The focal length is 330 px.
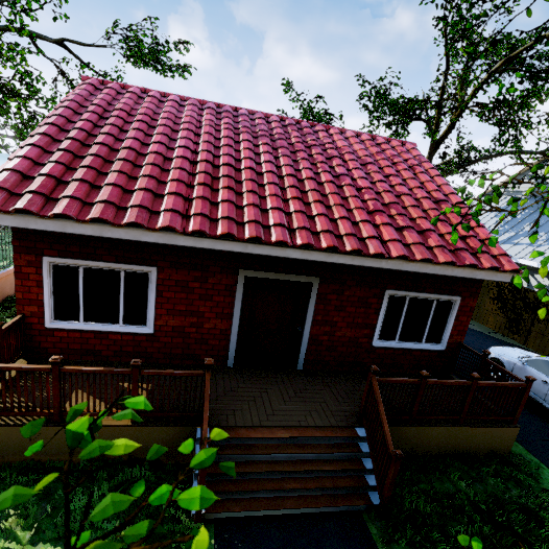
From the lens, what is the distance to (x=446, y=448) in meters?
6.55

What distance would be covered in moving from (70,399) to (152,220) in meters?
3.14

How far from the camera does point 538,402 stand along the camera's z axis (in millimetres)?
9087

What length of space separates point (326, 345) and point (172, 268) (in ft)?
12.6

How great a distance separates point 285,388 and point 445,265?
4.21m

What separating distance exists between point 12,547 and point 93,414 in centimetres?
168

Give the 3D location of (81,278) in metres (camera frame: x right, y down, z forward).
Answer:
(-3.69, 0.08, 6.32)

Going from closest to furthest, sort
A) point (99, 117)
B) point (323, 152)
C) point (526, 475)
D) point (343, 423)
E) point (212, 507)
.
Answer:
point (212, 507) < point (343, 423) < point (526, 475) < point (99, 117) < point (323, 152)

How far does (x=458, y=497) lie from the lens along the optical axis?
569 centimetres

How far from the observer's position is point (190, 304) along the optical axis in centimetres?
685

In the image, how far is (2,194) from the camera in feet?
17.6

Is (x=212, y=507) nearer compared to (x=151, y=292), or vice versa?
(x=212, y=507)

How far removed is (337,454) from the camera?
18.2 ft

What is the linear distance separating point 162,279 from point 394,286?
16.7 feet

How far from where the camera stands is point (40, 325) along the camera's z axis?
636cm

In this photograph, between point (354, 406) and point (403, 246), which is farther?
point (403, 246)

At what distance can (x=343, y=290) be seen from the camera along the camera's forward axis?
747 cm

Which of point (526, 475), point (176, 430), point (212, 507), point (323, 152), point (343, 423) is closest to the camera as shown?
point (212, 507)

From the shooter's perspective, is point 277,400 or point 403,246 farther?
point 403,246

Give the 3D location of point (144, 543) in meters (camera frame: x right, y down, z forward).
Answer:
(-0.21, 0.44, 0.52)

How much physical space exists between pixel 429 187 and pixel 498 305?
9.62 m

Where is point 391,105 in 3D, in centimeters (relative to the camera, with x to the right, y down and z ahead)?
(631, -906, 1867)

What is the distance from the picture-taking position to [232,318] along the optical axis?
7113mm
